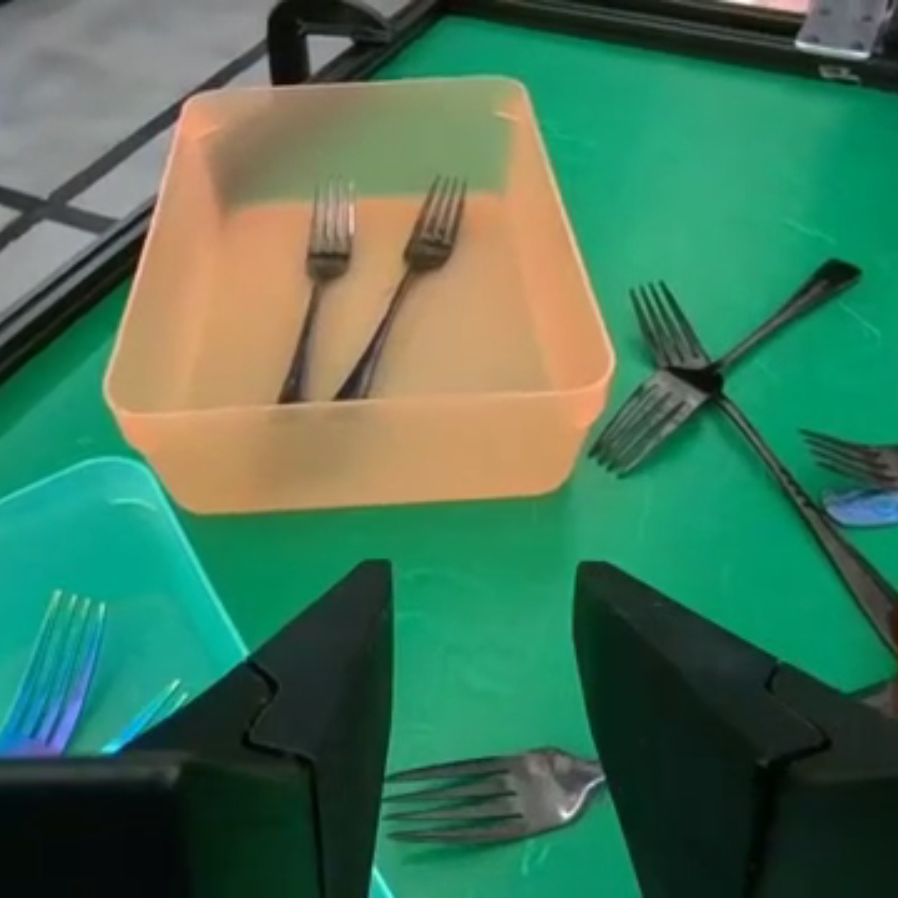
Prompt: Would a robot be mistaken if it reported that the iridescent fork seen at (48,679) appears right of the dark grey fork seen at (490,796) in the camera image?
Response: yes

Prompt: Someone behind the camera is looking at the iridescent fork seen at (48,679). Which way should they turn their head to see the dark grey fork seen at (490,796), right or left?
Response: right

